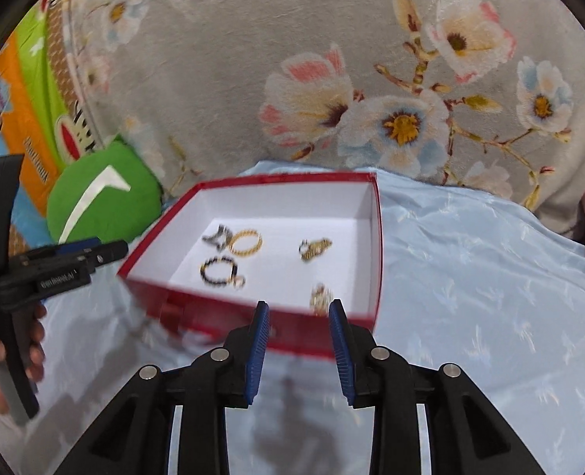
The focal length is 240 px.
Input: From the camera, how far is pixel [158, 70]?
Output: 34.8 cm
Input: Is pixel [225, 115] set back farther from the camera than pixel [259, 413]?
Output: yes
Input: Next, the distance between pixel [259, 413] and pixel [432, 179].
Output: 49.3 cm
